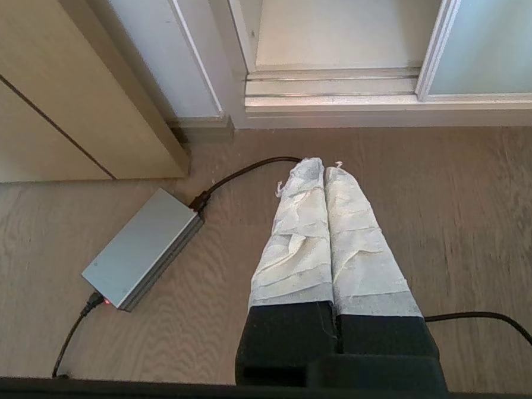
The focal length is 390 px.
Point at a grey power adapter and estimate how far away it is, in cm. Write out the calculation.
Location: (136, 257)
Edges: (102, 295), (183, 204)
Size in pixels = √((183 − 102)² + (295 − 204)²) = 122 px
True size ≈ 20.6 cm
Depth = focal length × true size ÷ size in pixels = 390 × 20.6 ÷ 122 = 65.9 cm
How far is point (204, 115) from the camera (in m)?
0.780
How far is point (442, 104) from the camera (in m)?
0.764
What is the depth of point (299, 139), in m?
0.835
